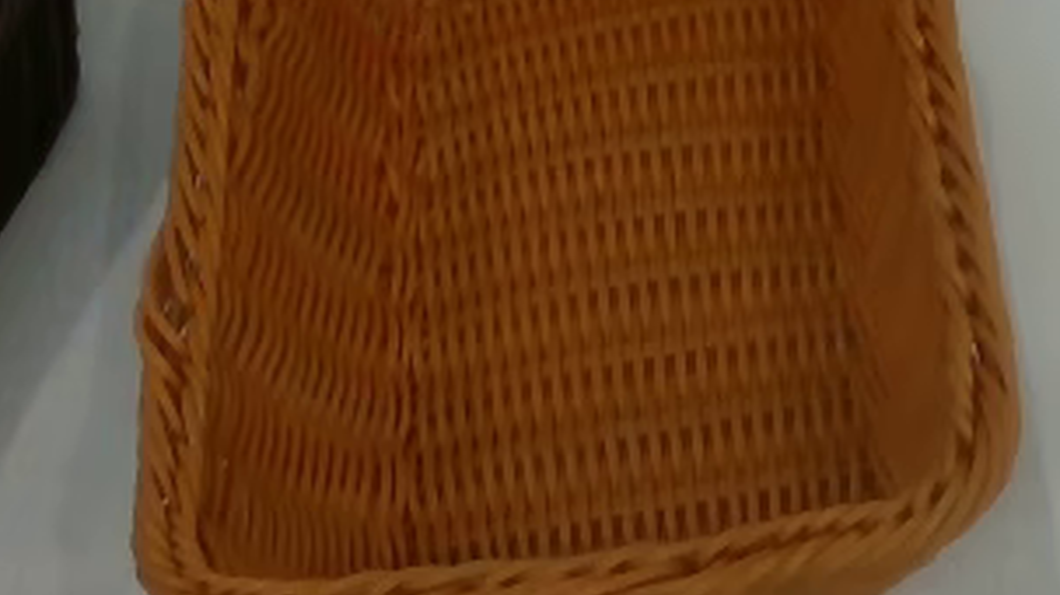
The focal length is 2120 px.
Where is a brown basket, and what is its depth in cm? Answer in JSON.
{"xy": [575, 169], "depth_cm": 58.8}
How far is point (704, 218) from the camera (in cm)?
57.3
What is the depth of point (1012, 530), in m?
0.519
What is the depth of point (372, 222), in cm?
57.8
